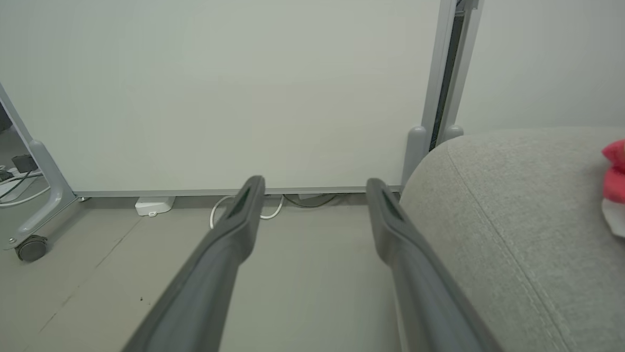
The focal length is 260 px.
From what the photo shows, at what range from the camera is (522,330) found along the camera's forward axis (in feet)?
0.45

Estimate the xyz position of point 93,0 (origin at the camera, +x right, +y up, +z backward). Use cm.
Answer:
(-41.5, 33.3, -47.1)

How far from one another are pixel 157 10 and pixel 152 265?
1.775ft

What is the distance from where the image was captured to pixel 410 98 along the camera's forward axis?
545mm

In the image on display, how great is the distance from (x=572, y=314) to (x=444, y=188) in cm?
14.8

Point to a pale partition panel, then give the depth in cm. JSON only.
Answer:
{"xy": [219, 89], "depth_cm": 55.6}

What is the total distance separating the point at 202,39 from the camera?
1.649ft

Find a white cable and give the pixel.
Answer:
(211, 217)

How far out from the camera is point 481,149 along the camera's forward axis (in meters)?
0.27

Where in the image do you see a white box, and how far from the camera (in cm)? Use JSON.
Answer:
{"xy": [152, 206], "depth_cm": 75.2}

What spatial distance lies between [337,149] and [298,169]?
112 millimetres

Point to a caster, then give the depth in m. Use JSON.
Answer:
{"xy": [31, 247], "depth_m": 0.620}

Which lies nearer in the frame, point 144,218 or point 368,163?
point 368,163

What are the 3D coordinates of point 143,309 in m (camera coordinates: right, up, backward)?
(-0.336, -0.266, -0.513)

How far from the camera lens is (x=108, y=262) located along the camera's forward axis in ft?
2.03

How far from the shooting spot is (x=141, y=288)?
55.5cm

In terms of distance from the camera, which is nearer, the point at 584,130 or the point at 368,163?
the point at 584,130

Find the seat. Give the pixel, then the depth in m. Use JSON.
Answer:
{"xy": [510, 206], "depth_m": 0.196}

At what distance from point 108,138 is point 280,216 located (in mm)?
471

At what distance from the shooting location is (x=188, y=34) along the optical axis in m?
0.50

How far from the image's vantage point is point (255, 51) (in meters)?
0.51

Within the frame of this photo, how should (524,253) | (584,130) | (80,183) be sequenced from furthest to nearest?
(80,183) > (584,130) > (524,253)
